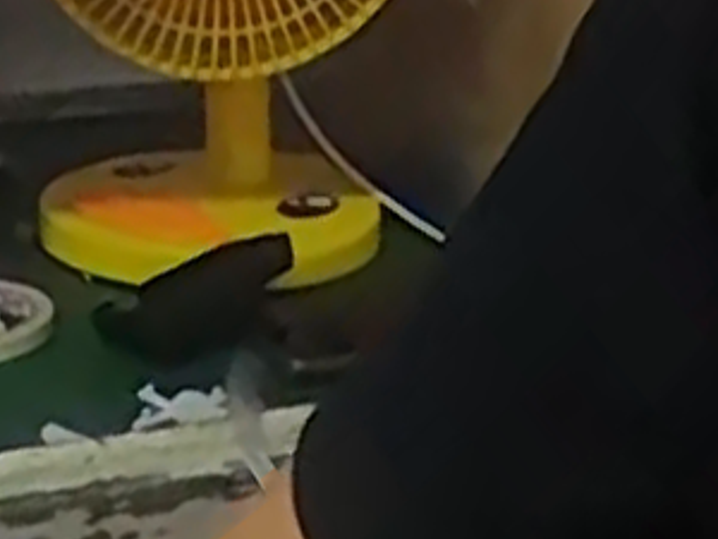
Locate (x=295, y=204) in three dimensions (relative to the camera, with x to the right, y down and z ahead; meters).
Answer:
(-0.036, -0.037, 0.914)

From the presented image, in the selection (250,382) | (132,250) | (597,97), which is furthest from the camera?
(132,250)

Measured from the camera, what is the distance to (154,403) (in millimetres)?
703

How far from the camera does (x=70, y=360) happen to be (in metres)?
0.755

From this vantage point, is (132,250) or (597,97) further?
(132,250)

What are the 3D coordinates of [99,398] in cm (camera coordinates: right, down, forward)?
(-12.1, 6.1, 74.9)

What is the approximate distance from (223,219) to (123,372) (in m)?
0.191

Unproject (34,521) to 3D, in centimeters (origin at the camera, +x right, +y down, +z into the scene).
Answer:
(-12.4, 9.7, 61.5)

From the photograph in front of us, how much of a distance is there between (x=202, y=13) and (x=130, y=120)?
12.70 inches

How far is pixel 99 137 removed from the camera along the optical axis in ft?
3.606

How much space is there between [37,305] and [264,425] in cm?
17.8

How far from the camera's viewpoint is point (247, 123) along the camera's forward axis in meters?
0.935

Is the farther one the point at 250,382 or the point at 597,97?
the point at 250,382

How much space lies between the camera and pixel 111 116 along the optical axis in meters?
1.125

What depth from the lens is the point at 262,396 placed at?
73.9cm

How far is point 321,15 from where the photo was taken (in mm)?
829

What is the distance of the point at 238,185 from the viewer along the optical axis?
94.0 cm

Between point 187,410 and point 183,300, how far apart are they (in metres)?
0.104

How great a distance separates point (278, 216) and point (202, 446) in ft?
0.982

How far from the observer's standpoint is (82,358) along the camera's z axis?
2.485 ft

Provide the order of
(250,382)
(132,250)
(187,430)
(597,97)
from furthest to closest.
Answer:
(132,250) → (250,382) → (187,430) → (597,97)

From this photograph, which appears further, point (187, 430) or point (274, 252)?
point (274, 252)

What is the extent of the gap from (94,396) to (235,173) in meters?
0.228
